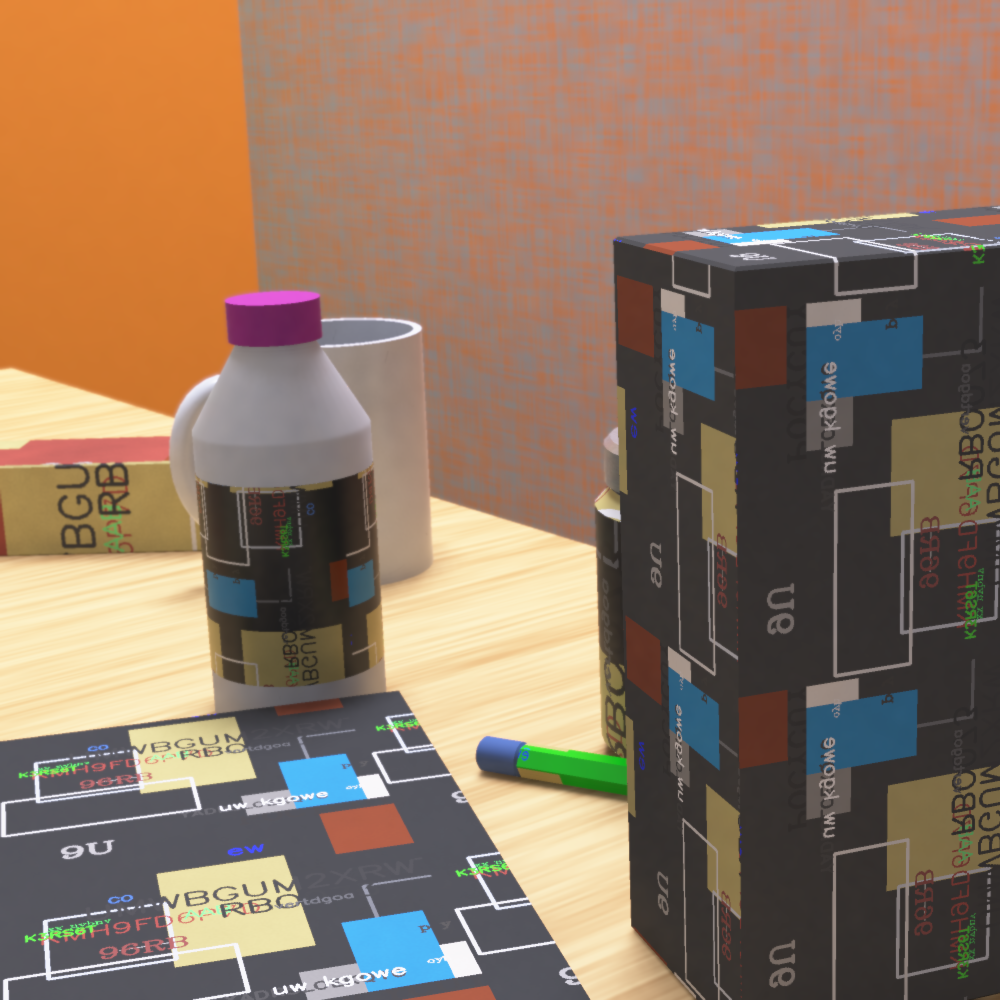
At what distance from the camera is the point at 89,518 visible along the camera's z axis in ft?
2.671

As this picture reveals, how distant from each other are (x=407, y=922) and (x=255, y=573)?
17.0 centimetres

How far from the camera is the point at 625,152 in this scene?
3.416ft

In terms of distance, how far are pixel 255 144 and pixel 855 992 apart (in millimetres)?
1047

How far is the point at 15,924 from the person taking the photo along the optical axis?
0.460 m

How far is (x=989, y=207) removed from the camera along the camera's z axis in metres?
0.449

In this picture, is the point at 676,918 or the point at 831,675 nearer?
the point at 831,675

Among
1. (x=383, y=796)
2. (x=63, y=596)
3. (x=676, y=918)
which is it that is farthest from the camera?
(x=63, y=596)

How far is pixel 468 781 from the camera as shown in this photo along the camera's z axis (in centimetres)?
56.0

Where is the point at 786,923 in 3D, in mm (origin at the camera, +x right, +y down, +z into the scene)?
(61, 90, 405)

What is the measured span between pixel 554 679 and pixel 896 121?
37.7cm

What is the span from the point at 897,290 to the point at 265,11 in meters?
1.016

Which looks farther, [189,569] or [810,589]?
[189,569]

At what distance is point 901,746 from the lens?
0.404m

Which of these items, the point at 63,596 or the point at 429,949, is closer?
the point at 429,949

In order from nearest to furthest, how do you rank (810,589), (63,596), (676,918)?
(810,589) → (676,918) → (63,596)

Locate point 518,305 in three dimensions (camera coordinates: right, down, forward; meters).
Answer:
(0.011, -0.118, 1.145)

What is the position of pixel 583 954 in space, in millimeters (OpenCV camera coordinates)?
(20, 109, 454)

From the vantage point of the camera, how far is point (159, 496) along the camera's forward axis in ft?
2.658

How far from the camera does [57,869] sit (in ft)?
1.603

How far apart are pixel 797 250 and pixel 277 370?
24.0 centimetres

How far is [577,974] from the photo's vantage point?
44.5cm

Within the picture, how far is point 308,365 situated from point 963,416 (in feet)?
0.841
